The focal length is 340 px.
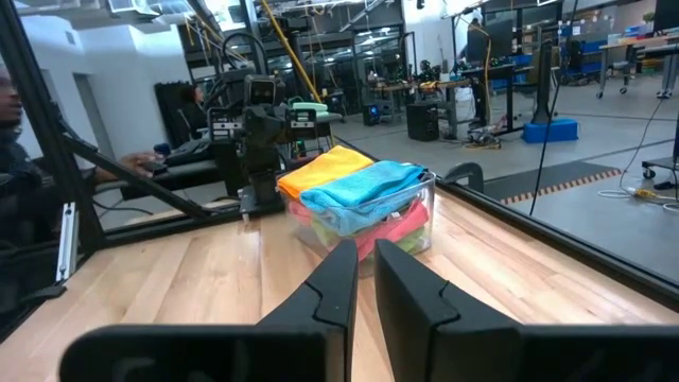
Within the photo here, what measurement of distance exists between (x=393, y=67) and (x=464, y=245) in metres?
5.795

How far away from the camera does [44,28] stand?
4575 millimetres

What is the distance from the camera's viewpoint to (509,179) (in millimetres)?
3355

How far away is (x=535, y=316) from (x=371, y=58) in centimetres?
591.0

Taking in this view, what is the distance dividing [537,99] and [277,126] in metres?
5.206

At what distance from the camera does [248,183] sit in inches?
44.03

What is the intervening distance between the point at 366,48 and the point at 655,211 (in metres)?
4.512

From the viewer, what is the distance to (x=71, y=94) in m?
4.822

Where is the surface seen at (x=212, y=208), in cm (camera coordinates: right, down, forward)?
(-28.9, 3.4, 78.8)

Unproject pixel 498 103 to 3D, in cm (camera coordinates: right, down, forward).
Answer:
(253.9, -143.9, 543.7)

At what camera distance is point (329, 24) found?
5530 millimetres

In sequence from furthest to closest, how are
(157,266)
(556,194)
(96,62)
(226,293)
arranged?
(96,62)
(556,194)
(157,266)
(226,293)

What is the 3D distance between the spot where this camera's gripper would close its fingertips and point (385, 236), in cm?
36.4

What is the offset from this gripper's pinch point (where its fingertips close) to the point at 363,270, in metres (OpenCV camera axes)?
(0.023, 0.086, 0.362)

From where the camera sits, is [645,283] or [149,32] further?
[149,32]

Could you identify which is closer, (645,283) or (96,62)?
(645,283)

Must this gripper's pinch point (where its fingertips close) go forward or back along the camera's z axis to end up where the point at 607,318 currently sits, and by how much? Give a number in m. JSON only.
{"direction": "forward", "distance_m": 0.223}

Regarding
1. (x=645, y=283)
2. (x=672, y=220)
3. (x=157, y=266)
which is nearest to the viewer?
(x=645, y=283)

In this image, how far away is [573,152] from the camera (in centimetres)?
388.2

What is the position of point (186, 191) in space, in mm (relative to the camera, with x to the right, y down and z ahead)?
(-490, -8, 1101)

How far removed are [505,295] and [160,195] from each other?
2.145 feet

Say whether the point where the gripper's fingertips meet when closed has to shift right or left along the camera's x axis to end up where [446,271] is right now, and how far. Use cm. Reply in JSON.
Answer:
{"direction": "right", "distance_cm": 13.1}

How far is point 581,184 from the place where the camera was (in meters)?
3.082

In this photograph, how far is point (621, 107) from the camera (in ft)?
17.248

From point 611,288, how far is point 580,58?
23.969 feet

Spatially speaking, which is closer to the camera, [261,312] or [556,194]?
[261,312]

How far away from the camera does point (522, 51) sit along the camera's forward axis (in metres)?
4.821
